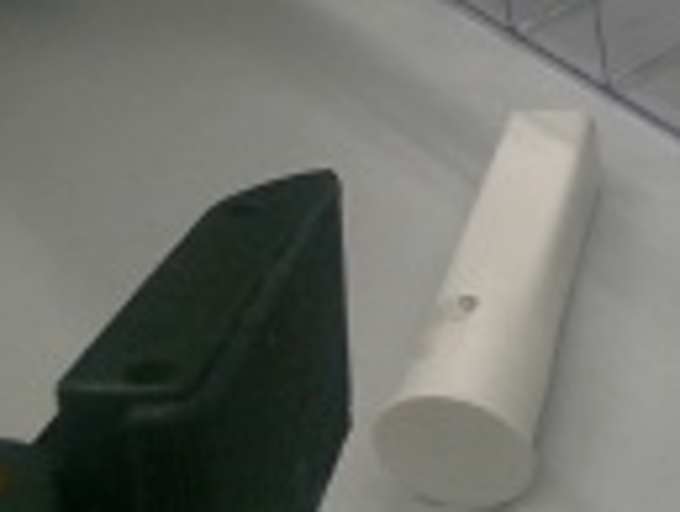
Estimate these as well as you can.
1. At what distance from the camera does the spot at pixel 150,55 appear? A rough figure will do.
344 mm.
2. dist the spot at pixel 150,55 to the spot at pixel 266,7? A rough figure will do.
37 mm.
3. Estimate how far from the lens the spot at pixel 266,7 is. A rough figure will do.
353 mm.
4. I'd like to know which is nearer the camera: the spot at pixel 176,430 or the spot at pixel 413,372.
The spot at pixel 176,430.
